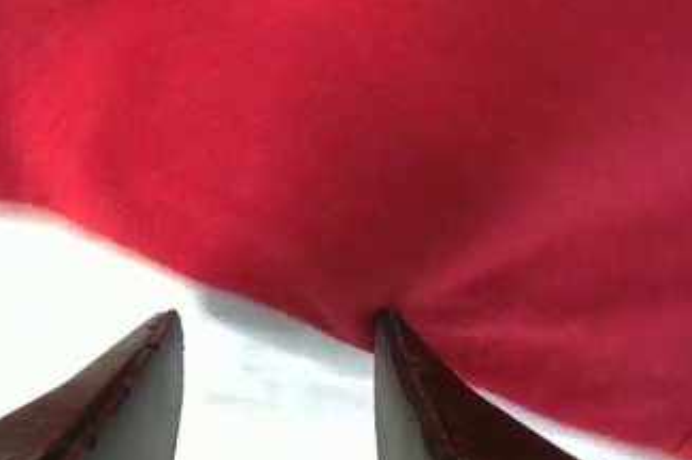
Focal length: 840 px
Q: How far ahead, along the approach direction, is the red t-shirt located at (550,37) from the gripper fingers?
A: 9 mm
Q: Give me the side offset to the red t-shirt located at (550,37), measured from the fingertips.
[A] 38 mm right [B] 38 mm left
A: A
